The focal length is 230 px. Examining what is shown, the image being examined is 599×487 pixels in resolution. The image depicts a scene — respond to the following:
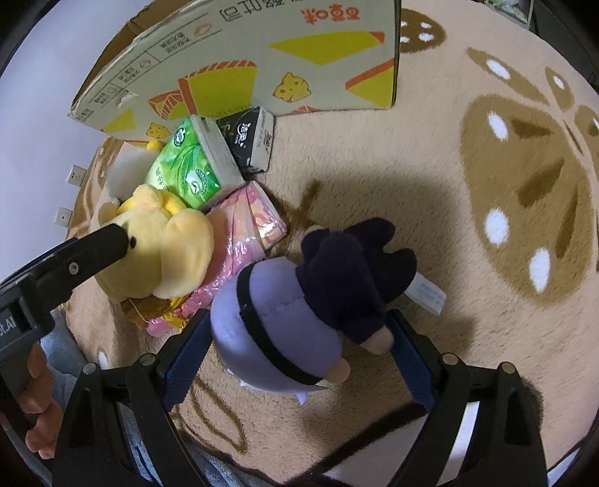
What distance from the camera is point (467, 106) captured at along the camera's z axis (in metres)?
0.108

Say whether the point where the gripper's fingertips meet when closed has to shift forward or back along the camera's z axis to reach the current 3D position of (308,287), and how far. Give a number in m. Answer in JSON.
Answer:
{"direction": "back", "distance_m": 0.041}

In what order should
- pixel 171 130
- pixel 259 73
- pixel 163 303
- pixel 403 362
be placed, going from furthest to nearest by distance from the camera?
pixel 171 130 > pixel 163 303 > pixel 259 73 > pixel 403 362

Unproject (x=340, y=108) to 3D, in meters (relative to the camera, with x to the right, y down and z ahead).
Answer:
(0.028, -0.095, 0.134)

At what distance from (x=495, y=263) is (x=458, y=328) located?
0.044 m

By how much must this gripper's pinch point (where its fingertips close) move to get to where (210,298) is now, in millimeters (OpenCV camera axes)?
(-55, -6, 2)

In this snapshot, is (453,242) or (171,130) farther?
(171,130)

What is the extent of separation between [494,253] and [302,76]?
151mm

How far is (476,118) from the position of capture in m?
0.105

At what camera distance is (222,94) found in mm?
120

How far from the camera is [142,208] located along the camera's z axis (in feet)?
0.334

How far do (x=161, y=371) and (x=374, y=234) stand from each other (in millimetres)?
100

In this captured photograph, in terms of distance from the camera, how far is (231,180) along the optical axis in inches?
4.78

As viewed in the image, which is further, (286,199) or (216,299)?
(286,199)

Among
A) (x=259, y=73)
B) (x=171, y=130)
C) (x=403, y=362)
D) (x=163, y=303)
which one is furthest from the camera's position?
(x=171, y=130)

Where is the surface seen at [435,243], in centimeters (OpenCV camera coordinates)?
(7.5, -0.3, 11.1)

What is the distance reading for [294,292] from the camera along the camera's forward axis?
0.089m

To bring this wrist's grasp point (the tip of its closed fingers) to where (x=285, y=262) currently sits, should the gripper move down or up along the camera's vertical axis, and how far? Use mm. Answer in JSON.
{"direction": "up", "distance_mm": 30}

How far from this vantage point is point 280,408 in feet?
0.400

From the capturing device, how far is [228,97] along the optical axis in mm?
124

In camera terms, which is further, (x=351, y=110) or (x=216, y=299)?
(x=351, y=110)

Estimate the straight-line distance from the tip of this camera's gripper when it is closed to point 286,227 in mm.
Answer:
51

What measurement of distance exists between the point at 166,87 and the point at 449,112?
0.187 meters

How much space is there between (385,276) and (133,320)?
0.149 m

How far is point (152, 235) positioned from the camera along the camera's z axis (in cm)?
9.9

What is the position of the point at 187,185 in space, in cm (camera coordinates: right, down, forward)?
(-6.3, -3.6, 11.8)
